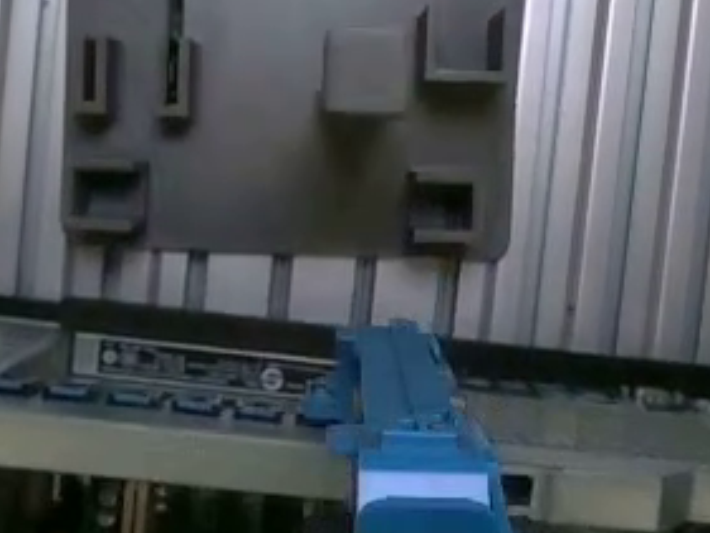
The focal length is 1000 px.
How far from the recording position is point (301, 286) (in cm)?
46.4

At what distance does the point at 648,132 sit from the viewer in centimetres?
46.5

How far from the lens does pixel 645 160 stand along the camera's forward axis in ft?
1.528

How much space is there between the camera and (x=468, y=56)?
17.73 inches

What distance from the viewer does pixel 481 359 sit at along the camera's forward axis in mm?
452

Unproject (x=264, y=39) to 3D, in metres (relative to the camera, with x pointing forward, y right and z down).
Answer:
(0.448, -0.041, -0.103)

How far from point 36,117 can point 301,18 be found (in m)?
0.129

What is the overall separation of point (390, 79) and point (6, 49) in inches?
8.57

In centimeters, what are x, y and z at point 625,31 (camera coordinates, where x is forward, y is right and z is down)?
(46.1, 12.6, -11.0)

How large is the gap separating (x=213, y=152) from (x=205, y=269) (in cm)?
5.4

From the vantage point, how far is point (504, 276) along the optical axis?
0.467 m

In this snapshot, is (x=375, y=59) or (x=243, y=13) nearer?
(x=375, y=59)

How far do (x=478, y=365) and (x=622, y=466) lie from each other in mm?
141

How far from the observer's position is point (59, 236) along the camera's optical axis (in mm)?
455

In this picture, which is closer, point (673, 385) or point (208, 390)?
point (208, 390)

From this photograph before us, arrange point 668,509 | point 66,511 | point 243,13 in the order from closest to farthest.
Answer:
point 668,509 < point 66,511 < point 243,13

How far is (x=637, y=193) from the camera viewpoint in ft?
1.531
